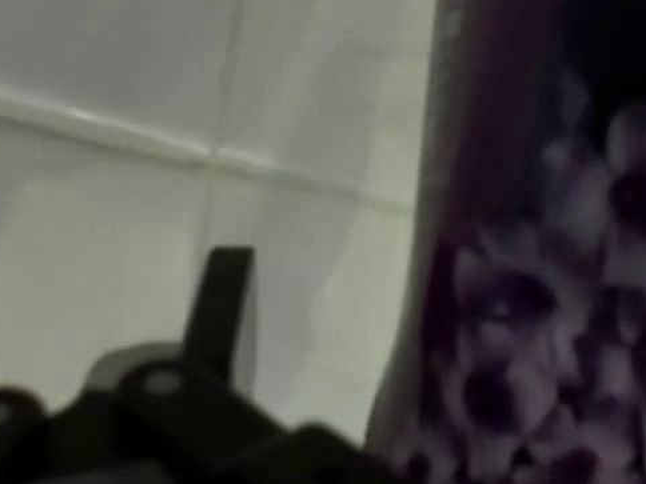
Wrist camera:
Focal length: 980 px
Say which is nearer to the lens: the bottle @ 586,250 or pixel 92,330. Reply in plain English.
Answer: I'd say the bottle @ 586,250.
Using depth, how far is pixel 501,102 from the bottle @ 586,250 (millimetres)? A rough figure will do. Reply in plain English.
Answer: Best guess: 23mm.
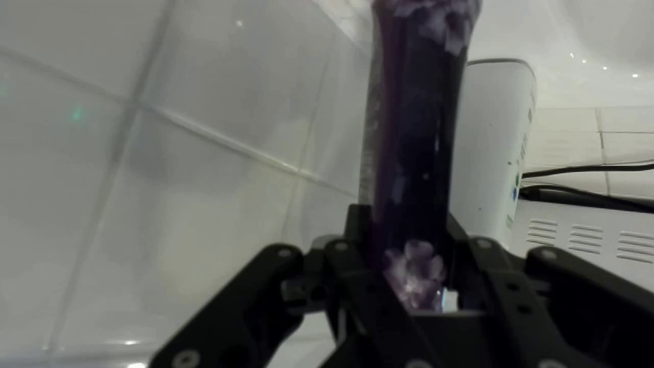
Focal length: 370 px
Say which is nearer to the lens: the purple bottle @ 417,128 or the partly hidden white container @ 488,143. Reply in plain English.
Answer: I'd say the purple bottle.
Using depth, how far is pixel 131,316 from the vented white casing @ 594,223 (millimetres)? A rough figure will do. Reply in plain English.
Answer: Best guess: 572mm.
